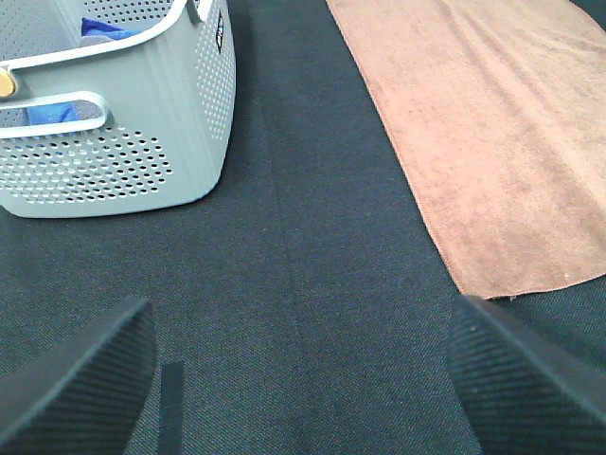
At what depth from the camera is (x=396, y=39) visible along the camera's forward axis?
61.3 cm

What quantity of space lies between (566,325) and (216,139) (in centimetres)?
35.3

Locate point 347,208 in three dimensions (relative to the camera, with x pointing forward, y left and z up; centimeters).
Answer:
(45.5, -4.5, -0.1)

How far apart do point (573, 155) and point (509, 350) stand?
0.438 meters

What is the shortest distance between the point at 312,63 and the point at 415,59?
0.128m

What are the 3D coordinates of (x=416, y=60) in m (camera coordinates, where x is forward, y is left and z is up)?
(0.582, -0.142, 0.182)

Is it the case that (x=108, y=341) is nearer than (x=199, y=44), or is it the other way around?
(x=108, y=341)

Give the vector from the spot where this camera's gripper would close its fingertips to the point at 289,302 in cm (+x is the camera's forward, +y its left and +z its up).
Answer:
(27.9, 1.0, -5.0)

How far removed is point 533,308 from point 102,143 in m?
0.383

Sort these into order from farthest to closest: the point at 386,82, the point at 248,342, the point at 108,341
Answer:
the point at 386,82, the point at 248,342, the point at 108,341

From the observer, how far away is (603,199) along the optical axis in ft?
1.408

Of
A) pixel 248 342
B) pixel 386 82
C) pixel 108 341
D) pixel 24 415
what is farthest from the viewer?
pixel 386 82

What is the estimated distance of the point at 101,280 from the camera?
433 millimetres

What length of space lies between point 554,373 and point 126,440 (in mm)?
89

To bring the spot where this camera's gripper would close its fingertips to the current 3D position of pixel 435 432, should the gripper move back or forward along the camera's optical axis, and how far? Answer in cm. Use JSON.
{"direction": "forward", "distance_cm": 20.8}

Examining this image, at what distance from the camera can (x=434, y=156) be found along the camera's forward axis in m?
0.479

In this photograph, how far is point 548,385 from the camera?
7.9cm

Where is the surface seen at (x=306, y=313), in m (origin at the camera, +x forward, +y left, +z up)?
(0.393, -0.004, -0.089)

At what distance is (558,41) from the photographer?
1.901 ft

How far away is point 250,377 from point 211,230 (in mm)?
150

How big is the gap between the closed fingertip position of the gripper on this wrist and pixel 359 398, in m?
0.255

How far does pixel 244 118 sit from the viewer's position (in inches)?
21.63

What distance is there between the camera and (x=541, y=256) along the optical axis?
0.401 meters

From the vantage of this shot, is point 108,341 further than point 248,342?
No

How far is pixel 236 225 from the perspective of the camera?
0.456 m

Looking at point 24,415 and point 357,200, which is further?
point 357,200

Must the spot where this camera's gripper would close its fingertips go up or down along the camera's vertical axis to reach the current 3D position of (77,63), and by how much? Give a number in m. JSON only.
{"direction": "up", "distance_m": 0.136}
